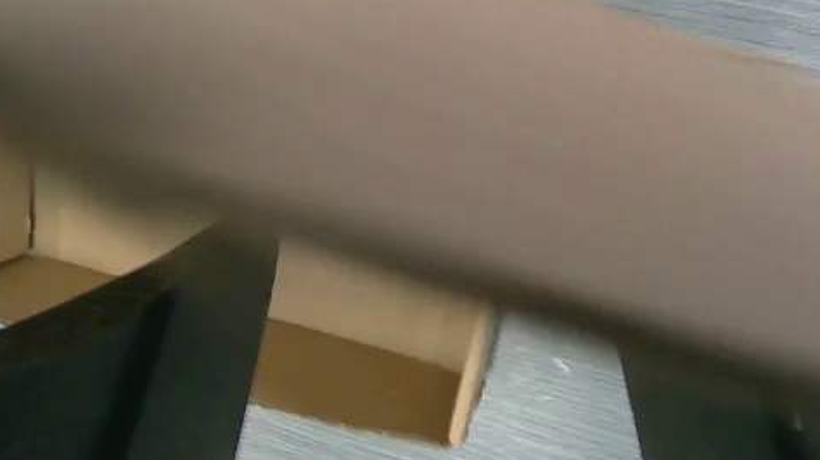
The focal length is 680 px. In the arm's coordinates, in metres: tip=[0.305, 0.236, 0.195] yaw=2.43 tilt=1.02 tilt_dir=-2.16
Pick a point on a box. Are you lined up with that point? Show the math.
Box: pixel (369, 348)
Where the gripper would land if it went straight down: (511, 218)
Error right in the image ≈ -0.069 m
Error up in the image ≈ -0.062 m
Image right, in the arm's axes = (cos(yaw), sin(yaw)) = (cos(2.43), sin(2.43)) = (-0.757, 0.653)
Image up, in the arm's axes = (-sin(yaw), cos(yaw)) = (-0.653, -0.757)
Move = error right × image right + error up × image up = -0.069 × (-0.757, 0.653) + (-0.062) × (-0.653, -0.757) = (0.093, 0.002) m
Target = tip + move = (0.305, 0.236) + (0.093, 0.002) = (0.398, 0.238) m
Distance to move = √(0.093² + 0.002²) = 0.093 m
Lined up (within 0.02 m)? 0.093 ≥ 0.02, so no
